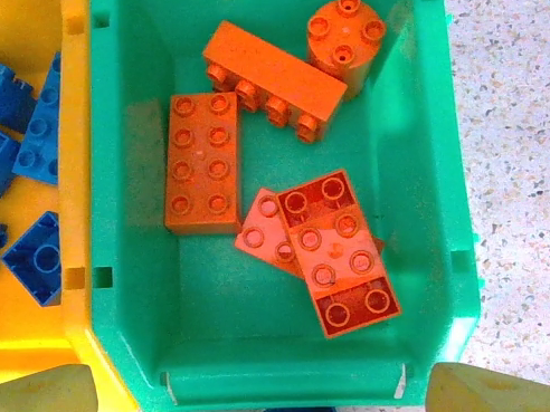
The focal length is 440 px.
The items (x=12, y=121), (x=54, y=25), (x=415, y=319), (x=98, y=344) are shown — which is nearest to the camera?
(x=98, y=344)

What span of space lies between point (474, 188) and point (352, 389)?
11.4cm

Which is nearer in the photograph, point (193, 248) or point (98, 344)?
point (98, 344)

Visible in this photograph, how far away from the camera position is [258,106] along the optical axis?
8.59 inches

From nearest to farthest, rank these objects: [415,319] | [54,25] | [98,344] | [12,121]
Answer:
[98,344]
[415,319]
[54,25]
[12,121]

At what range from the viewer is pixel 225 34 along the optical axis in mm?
196

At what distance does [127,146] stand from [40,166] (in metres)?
0.08

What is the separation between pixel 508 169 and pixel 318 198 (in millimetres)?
100

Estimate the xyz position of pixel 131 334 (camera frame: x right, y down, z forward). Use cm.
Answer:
(-4.8, 4.3, 14.2)

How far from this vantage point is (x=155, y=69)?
191 millimetres

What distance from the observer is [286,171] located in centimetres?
21.7

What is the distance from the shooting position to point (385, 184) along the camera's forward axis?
0.20 meters

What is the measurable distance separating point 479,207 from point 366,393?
0.347 ft

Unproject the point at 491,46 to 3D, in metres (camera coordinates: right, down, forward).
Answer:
(0.109, -0.080, 0.227)

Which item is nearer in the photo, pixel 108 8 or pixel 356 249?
pixel 108 8

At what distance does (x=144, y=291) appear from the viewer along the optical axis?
0.516 feet

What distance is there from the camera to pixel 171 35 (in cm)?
20.6

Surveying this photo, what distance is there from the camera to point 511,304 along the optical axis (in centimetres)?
20.7

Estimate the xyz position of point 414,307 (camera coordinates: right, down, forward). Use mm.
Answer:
(52, 38, 166)

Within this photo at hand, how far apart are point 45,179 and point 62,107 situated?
6.8cm

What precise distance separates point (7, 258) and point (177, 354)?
0.09m

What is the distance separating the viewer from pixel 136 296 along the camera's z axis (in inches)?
5.88

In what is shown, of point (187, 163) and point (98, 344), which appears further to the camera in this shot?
point (187, 163)
